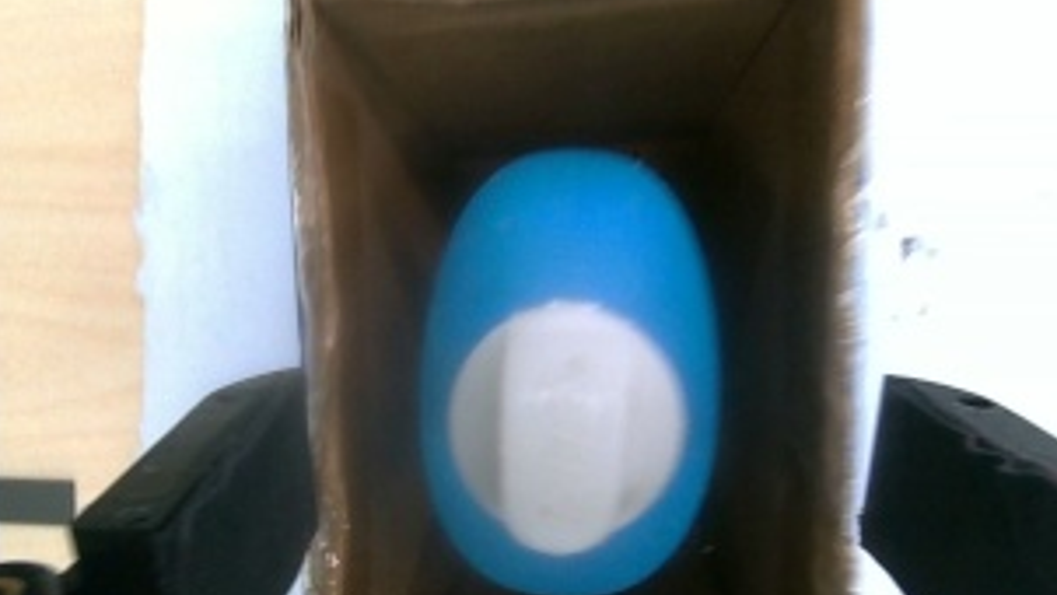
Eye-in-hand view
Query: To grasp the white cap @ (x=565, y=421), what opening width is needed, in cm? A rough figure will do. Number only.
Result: 3
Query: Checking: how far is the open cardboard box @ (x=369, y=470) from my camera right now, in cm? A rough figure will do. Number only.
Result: 15
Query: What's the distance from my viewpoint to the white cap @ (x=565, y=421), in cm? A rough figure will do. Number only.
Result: 10
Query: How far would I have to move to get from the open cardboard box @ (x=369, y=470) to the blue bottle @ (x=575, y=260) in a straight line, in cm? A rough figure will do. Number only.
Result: 7
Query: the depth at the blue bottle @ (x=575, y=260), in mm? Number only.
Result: 115
